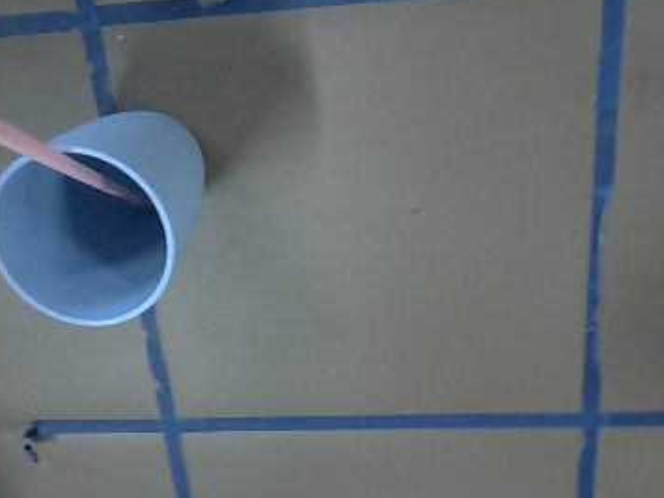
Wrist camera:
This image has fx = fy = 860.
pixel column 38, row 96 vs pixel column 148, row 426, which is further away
pixel column 148, row 426

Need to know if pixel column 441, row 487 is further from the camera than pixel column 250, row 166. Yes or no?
yes

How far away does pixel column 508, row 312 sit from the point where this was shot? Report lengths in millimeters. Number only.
457

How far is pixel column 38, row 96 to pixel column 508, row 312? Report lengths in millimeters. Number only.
267

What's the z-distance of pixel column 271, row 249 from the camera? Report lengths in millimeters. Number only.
459

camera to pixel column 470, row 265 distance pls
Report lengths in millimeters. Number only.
448

